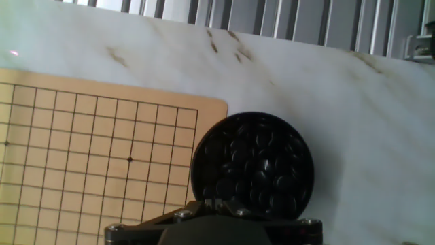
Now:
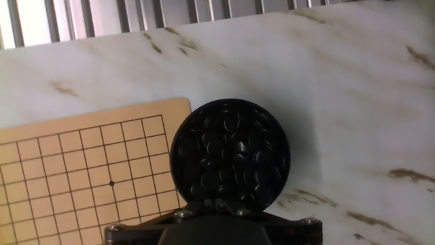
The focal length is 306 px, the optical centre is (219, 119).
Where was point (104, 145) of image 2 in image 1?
[135, 121]
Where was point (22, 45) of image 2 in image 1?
[93, 6]
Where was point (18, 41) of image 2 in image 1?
[92, 2]
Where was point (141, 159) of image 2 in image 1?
[164, 146]
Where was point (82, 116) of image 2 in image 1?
[124, 87]
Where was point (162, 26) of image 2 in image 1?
[225, 29]
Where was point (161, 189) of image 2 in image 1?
[173, 181]
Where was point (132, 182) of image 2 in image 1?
[148, 165]
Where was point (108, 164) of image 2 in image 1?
[133, 140]
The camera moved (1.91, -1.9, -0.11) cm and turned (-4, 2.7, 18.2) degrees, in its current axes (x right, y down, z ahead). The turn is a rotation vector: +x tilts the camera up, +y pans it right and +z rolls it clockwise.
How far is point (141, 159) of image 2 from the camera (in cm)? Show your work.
Same point in image 1: (164, 146)
Lens distortion: small
Corrected for the turn = (164, 146) rotated by (4, -2.7, -18.2) degrees = (157, 143)
Shift in x = 157 - 141 = 16 px
Pixels from centre = 157 - 219 = -62 px
Depth = (focal length · move right - pixels from centre · move ahead) / shift = (306 · 1.91 - (-62) · (-0.11)) / 16 = (584.46 - 6.82) / 16 = 577.64 / 16 = 36.1 cm
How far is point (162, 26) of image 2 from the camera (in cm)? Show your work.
Same point in image 1: (225, 29)
Lens distortion: small
Corrected for the turn = (225, 29) rotated by (4, -2.7, -18.2) degrees = (178, 10)
Shift in x = 178 - 162 = 16 px
Pixels from centre = 178 - 219 = -41 px
Depth = (focal length · move right - pixels from centre · move ahead) / shift = (306 · 1.91 - (-41) · (-0.11)) / 16 = (584.46 - 4.51) / 16 = 579.95 / 16 = 36.2 cm
